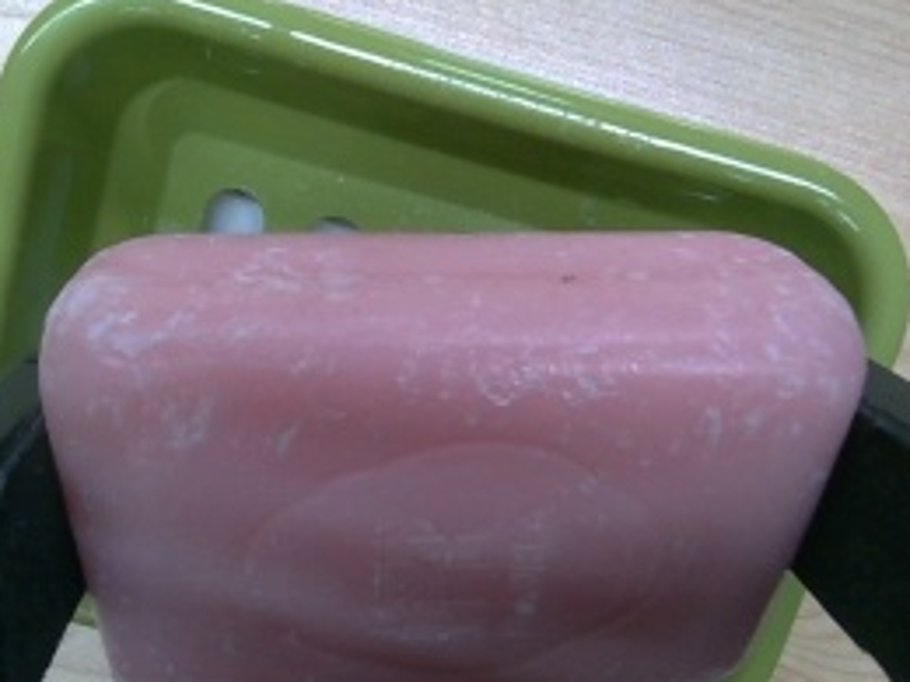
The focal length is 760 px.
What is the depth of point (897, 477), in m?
0.068
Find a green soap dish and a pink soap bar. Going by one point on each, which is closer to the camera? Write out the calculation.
Green soap dish: pixel (190, 92), depth: about 11.8 cm
Pink soap bar: pixel (446, 456), depth: about 6.6 cm
Depths: 6.6 < 11.8
Answer: pink soap bar
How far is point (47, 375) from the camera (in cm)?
6.6
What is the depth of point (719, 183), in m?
0.102
